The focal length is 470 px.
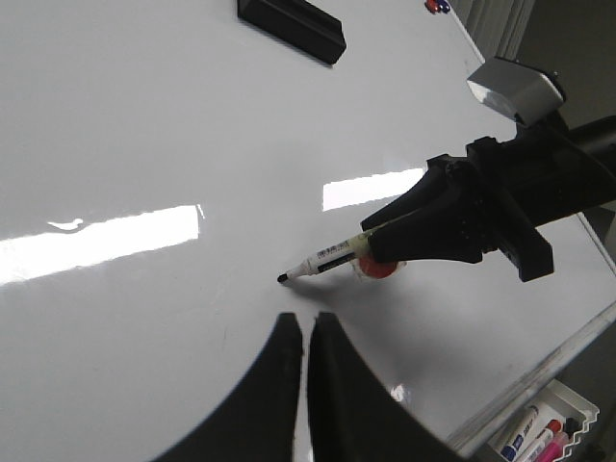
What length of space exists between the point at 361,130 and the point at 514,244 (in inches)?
10.00

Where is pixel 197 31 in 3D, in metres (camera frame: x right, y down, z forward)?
(-0.095, -0.155, 0.411)

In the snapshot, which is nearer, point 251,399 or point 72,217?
point 251,399

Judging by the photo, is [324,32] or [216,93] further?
[324,32]

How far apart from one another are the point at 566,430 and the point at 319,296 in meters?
0.571

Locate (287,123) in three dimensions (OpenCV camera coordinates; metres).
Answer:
(-0.019, -0.080, 0.429)

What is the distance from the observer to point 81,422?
8.95 inches

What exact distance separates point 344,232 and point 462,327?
14.9cm

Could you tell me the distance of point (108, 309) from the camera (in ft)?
0.849

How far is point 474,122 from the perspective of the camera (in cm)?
68.0

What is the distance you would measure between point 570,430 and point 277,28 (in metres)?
0.696

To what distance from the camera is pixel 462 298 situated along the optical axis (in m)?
0.464

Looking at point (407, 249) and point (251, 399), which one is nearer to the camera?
point (251, 399)

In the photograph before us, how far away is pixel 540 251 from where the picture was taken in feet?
0.865

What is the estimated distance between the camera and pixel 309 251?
0.370m

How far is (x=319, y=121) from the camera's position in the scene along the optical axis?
46.0 cm

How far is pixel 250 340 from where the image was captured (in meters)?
0.301

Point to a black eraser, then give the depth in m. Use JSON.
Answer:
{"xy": [292, 27], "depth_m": 0.474}
